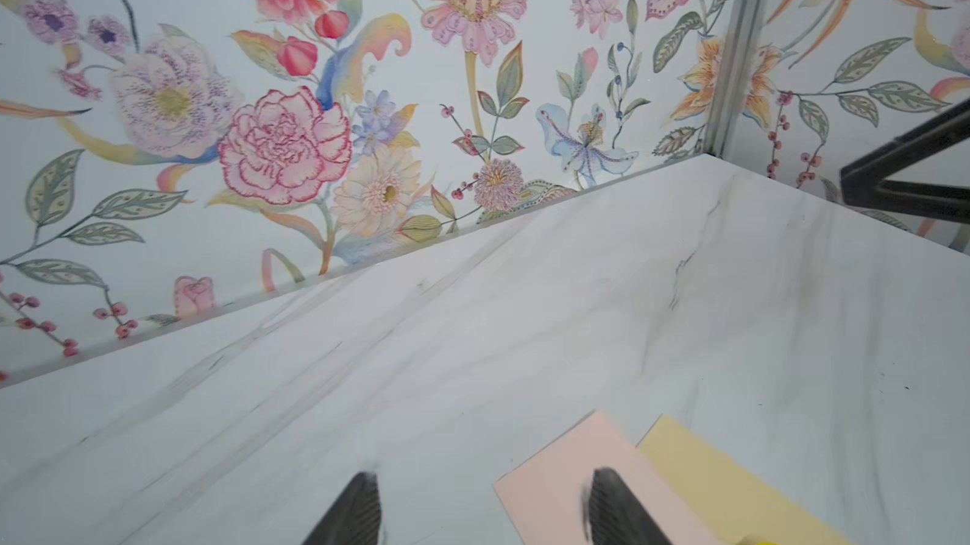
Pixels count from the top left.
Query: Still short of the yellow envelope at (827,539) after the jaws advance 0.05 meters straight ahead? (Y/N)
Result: Y
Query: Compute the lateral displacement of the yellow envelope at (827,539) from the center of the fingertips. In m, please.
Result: Right: 0.227 meters
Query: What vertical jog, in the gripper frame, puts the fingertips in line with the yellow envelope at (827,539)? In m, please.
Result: Down: 0.190 meters
